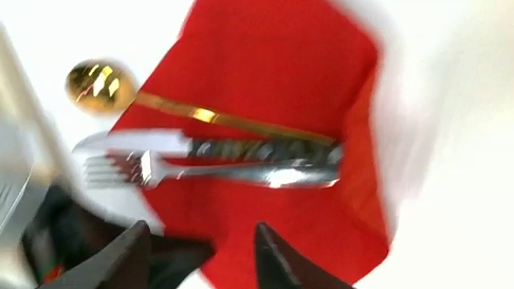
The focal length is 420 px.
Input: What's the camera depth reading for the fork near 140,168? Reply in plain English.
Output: Relative to the camera, the fork near 140,168 sits at a depth of 12.9 in.
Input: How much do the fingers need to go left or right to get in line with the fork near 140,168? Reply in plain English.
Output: The left-right offset of the fork near 140,168 with respect to the end effector is 2.0 in left.
